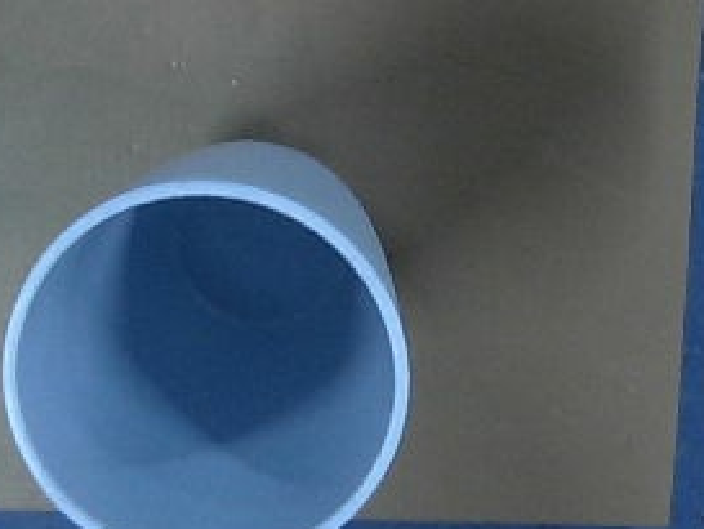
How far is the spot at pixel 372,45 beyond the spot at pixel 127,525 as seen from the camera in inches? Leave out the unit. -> 2.8
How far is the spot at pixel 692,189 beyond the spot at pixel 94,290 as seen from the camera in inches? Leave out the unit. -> 2.0
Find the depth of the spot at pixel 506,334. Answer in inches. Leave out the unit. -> 13.1
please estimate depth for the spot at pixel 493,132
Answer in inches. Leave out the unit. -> 12.5
